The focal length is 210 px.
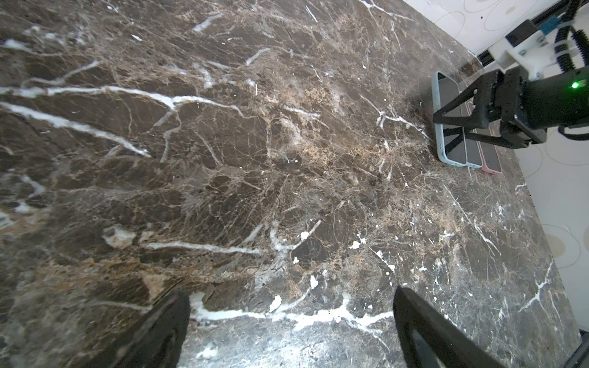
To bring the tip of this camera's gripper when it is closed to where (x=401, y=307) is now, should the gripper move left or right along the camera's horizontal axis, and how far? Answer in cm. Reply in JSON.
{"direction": "right", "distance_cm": 4.8}

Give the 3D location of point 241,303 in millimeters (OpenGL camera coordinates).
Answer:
(-38, -84, -156)

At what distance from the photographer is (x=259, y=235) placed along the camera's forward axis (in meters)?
0.175

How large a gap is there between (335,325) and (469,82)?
0.644 m

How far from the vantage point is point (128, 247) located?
0.134 m

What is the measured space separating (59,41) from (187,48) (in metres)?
0.084

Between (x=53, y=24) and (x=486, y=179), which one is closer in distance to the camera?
(x=53, y=24)

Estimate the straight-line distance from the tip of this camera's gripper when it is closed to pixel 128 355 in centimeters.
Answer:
5.8

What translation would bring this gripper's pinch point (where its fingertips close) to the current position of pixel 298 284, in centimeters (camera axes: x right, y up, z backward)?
(0.6, -3.1, -8.6)

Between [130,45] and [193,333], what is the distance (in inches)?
8.28

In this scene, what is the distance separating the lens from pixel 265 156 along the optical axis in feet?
0.647

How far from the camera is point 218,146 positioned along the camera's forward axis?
0.585 ft

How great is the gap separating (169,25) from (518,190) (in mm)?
725

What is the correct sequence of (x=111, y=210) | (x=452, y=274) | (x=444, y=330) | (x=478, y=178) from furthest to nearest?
(x=478, y=178) → (x=452, y=274) → (x=111, y=210) → (x=444, y=330)

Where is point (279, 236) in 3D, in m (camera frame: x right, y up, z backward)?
(-0.011, -0.044, -0.183)

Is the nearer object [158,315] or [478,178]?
[158,315]

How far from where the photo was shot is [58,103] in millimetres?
136

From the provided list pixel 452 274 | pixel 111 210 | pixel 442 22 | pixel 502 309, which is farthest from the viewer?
pixel 442 22

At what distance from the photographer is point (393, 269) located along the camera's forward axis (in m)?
0.236

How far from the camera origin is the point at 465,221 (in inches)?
13.28

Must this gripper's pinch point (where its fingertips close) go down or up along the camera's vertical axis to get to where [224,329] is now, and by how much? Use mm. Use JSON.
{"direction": "down", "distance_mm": 45}

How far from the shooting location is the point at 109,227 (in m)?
0.132

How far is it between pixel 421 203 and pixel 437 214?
0.127 ft

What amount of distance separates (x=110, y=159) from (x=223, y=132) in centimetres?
8.2

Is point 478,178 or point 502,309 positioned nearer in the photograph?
point 502,309

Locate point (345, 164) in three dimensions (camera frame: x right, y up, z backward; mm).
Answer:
(64, 22, -244)

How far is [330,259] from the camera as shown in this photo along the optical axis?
20.1 centimetres
